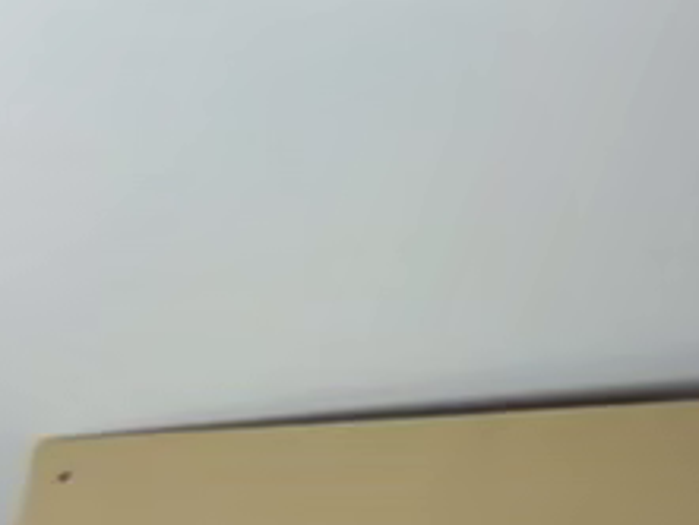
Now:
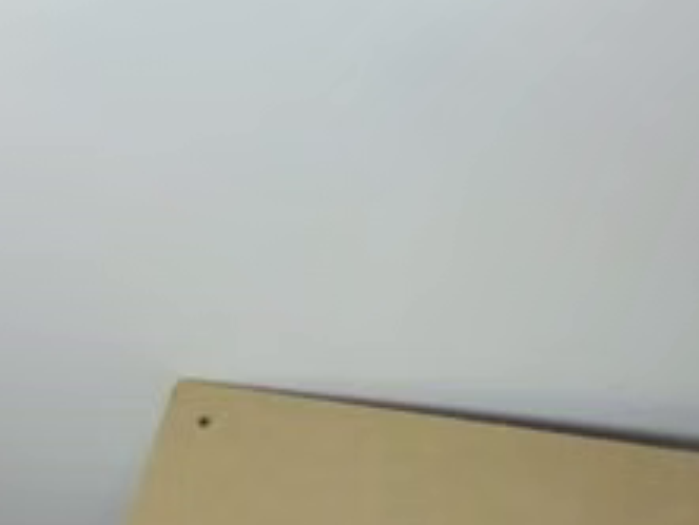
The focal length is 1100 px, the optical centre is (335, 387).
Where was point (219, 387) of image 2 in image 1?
[79, 439]
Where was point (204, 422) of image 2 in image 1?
[64, 477]
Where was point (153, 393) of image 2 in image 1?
[24, 456]
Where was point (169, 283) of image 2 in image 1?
out of view
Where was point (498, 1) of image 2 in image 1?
[167, 35]
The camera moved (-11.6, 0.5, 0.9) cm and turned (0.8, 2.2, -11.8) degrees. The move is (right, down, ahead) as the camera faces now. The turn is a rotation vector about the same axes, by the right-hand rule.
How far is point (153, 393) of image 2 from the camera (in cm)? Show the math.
Same point in image 1: (24, 456)
Lens distortion: too large to triangulate
Depth by eye ≈ 65.2 cm
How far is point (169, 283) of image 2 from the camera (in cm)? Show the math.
Same point in image 1: out of view, so can't triangulate
Depth by eye ≈ 57.0 cm
